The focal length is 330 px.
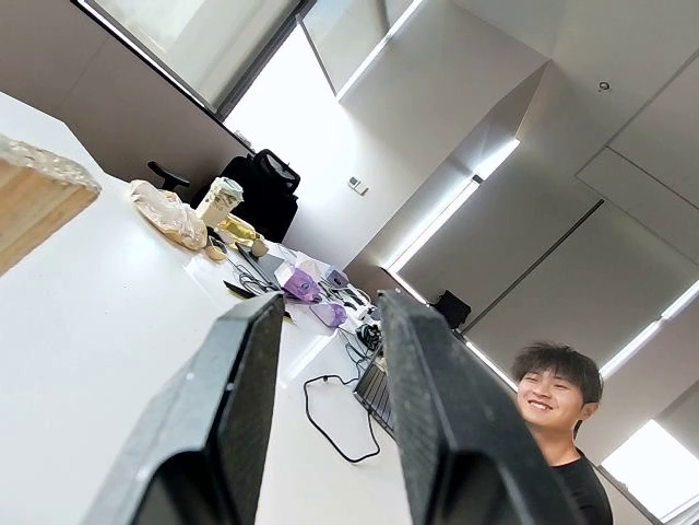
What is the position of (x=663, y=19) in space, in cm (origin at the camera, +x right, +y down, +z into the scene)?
(147.6, -119.9, 145.4)

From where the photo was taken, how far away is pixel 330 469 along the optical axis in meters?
0.484

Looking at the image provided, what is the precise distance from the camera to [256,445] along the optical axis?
75 millimetres

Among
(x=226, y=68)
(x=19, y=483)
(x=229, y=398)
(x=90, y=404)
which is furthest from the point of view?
(x=226, y=68)

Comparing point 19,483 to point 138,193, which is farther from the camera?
point 138,193

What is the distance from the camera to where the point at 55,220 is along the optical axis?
0.396 feet

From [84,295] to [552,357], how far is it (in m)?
0.966

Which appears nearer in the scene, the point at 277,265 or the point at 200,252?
the point at 200,252

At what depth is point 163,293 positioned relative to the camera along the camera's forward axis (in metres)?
0.532

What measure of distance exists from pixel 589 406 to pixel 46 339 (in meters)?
1.054

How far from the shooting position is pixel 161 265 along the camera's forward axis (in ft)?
1.950

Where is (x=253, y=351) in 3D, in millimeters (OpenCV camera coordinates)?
(-20, 16, 74)

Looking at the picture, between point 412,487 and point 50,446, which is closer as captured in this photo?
point 412,487

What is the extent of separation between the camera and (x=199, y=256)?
0.745 meters

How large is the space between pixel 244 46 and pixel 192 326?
181.1 cm

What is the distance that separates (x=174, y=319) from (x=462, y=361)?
1.676 feet

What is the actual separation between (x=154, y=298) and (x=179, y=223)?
27.2 cm

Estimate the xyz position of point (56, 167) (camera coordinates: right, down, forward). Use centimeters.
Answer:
(-9.8, -3.9, 11.4)

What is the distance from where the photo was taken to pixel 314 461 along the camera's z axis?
472 mm

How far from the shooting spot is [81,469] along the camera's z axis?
25.8 cm

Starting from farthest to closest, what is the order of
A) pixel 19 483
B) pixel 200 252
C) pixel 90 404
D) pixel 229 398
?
pixel 200 252, pixel 90 404, pixel 19 483, pixel 229 398

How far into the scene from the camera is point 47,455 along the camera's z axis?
247mm

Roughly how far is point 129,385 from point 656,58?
2511 mm
